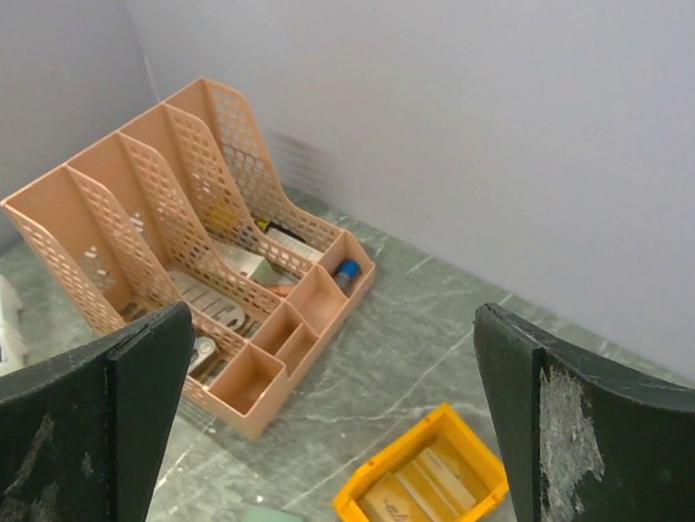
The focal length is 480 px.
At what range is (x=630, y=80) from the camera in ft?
1.600

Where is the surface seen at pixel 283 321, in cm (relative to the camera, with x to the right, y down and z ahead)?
(-9.3, 8.7, 69.7)

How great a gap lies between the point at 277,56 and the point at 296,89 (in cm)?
5.8

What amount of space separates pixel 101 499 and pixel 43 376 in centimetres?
2.7

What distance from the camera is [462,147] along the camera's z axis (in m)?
0.667

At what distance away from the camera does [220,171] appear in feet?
2.271

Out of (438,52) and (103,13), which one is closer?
(438,52)

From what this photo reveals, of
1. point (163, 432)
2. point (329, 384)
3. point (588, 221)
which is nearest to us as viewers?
point (163, 432)

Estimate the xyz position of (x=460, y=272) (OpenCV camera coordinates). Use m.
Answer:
(0.198, 0.020, 0.837)

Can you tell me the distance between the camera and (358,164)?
81.1 centimetres

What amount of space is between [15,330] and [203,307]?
26.0 centimetres

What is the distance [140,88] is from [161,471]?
73.1 cm

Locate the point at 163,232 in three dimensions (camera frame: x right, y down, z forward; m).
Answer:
(-0.284, -0.044, 0.735)

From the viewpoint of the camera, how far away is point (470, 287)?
0.818 meters

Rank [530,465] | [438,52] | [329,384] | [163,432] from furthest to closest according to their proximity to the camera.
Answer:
1. [329,384]
2. [438,52]
3. [163,432]
4. [530,465]

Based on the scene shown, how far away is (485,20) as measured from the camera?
0.531 metres

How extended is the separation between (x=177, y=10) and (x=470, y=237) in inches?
24.61

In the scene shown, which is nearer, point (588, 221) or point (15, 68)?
point (588, 221)

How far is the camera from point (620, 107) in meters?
0.511

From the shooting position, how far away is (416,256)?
33.75 inches

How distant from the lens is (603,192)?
0.590m

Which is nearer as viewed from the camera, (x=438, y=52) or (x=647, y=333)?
(x=438, y=52)

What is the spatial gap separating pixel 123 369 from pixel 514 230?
2.247 feet
